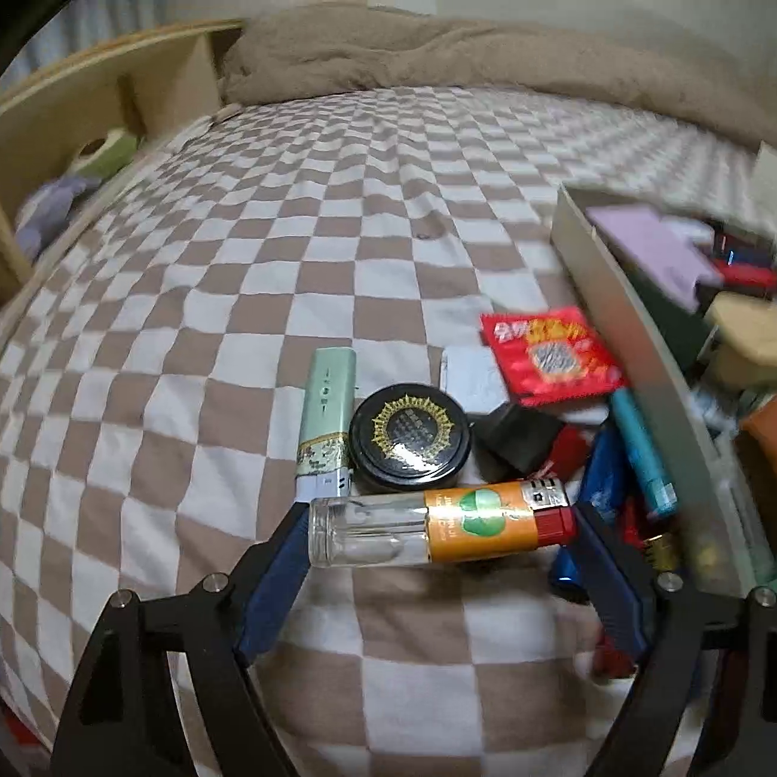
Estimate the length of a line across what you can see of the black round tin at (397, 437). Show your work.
Physical size: about 4.8 cm
Edges: (349, 437), (470, 437)
Size in pixels = 470 - 349 = 121 px
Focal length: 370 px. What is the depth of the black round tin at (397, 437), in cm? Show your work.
Distance from the camera = focal length * physical size / size in pixels = 370 * 4.8 / 121 = 14.7 cm
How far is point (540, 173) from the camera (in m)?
0.334
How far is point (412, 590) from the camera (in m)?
0.124
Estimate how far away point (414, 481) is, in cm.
13.4
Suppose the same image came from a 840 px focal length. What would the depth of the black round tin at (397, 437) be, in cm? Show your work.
Distance from the camera = focal length * physical size / size in pixels = 840 * 4.8 / 121 = 33.3 cm
